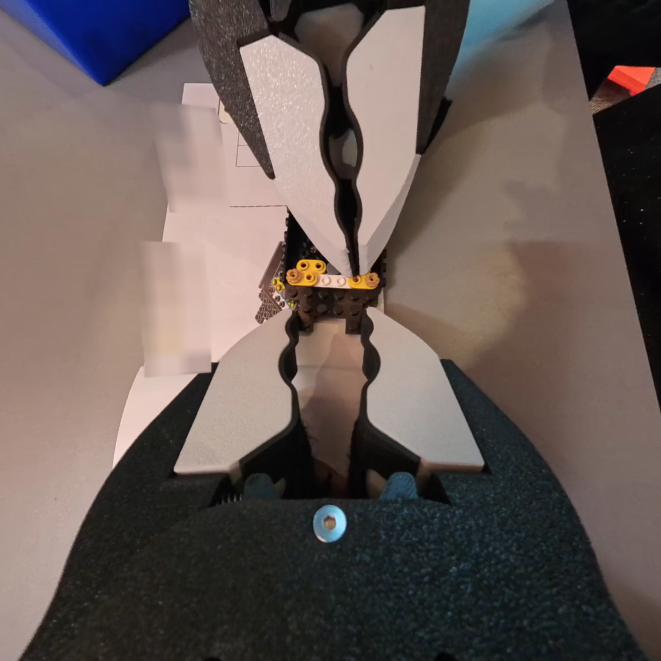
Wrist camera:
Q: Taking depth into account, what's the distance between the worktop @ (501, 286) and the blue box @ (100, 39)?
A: approx. 29.1cm
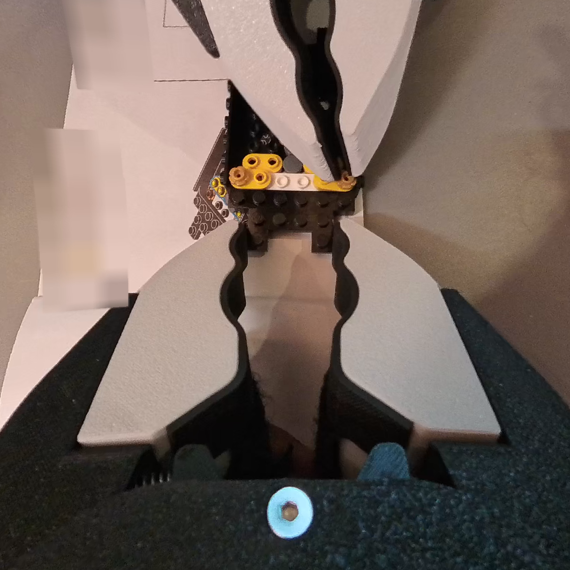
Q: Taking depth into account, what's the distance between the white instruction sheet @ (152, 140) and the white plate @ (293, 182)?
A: approx. 6.7cm
